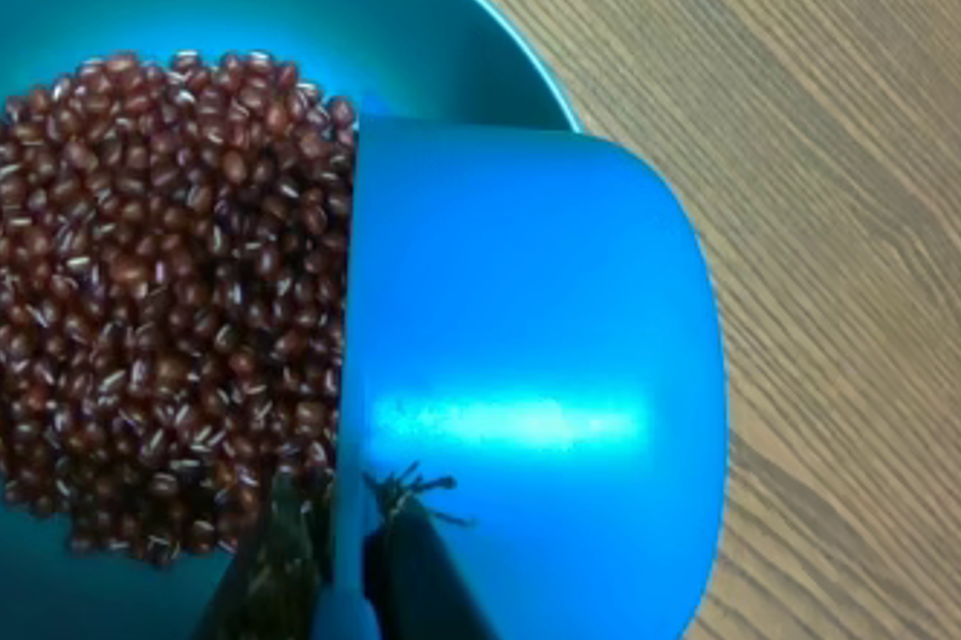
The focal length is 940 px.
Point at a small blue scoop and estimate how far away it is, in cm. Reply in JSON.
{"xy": [534, 360], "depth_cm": 10.4}
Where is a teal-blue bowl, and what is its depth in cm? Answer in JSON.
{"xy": [1, 629], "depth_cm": 18.9}
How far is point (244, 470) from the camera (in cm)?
22.2
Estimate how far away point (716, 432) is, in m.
0.11
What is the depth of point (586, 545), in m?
0.10
